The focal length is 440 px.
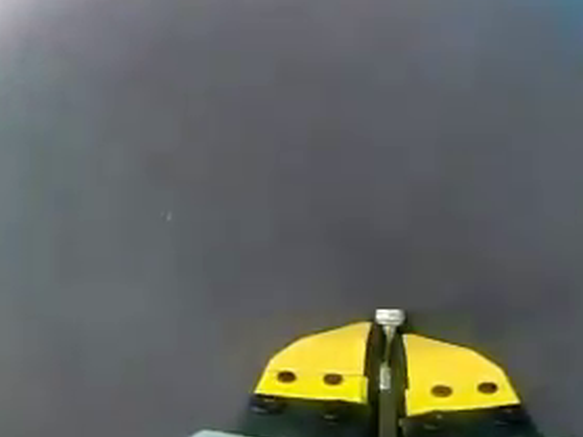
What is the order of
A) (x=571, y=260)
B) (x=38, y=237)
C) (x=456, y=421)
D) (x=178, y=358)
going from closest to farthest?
(x=456, y=421), (x=571, y=260), (x=178, y=358), (x=38, y=237)

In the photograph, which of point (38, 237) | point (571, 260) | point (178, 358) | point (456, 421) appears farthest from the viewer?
point (38, 237)

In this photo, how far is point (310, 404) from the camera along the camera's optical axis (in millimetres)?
79

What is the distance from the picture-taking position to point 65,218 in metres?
0.164

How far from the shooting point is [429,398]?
78mm

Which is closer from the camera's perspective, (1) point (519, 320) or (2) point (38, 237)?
(1) point (519, 320)

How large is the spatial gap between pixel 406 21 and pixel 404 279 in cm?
9.1

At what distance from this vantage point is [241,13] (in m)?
0.161

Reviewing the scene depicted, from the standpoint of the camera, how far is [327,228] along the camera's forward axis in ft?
0.456

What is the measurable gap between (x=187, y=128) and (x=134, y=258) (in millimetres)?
51

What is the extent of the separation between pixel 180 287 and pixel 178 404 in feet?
0.135

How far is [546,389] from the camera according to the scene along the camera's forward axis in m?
0.114

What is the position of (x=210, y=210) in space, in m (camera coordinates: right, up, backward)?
(-0.028, 0.002, -0.149)

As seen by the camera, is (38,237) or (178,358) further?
(38,237)

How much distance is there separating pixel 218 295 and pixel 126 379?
5.1 cm

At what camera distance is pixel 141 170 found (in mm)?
159

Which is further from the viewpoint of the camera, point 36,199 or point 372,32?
point 36,199

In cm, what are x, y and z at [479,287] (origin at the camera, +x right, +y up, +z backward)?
(5.5, -2.3, -12.5)

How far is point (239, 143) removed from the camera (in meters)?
0.151

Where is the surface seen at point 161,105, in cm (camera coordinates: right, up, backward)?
(-5.1, 4.0, -16.2)

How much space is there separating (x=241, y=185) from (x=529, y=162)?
0.095m

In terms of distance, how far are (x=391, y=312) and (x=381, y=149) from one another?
0.171ft

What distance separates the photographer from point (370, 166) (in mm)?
139
